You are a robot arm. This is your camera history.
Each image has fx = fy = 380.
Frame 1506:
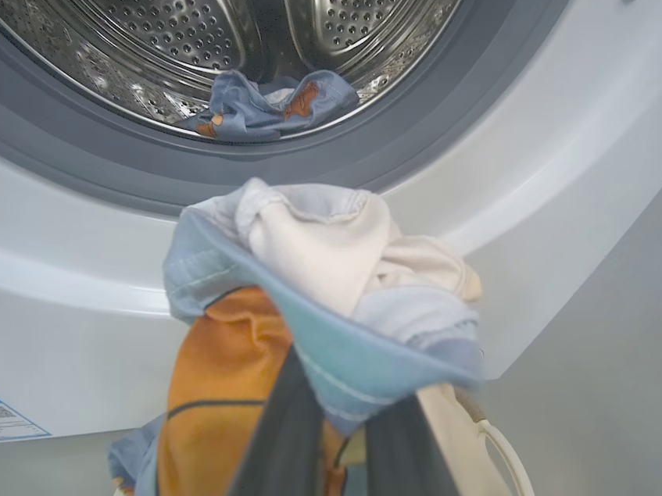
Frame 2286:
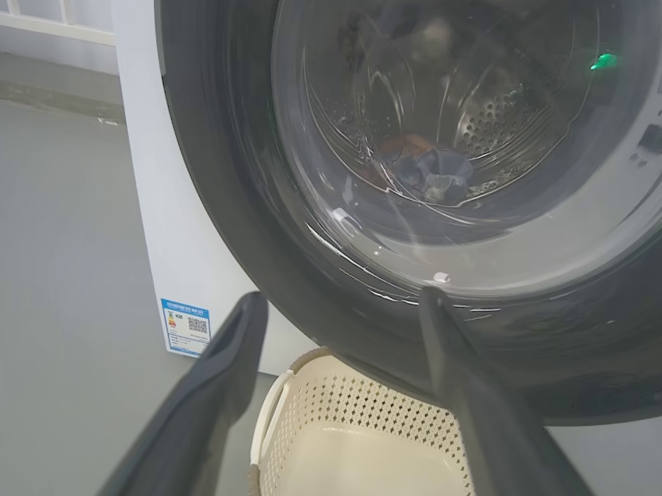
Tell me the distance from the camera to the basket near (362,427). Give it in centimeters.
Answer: 53.7
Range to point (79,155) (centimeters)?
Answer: 91.6
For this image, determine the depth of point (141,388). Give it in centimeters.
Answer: 55.0
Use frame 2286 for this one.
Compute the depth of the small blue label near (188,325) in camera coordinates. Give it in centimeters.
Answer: 53.5
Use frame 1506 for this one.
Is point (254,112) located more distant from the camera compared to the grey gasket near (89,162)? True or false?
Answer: True.
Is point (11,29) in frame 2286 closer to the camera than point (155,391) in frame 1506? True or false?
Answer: False.
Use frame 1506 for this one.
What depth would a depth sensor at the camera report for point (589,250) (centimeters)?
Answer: 30.5
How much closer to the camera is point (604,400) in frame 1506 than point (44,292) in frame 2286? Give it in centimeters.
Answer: 18.8
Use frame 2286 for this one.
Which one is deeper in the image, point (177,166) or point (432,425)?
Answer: point (432,425)
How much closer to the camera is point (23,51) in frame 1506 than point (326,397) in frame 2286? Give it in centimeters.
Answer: 31.7
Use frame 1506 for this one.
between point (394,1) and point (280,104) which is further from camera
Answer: point (394,1)
